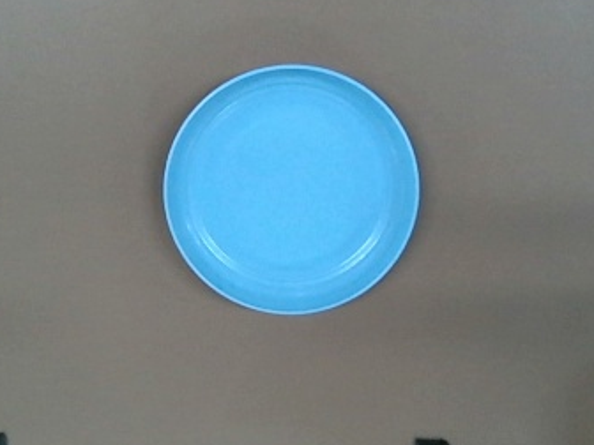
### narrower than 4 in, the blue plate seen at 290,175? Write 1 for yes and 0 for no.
0

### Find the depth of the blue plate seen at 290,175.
around 0.546 m

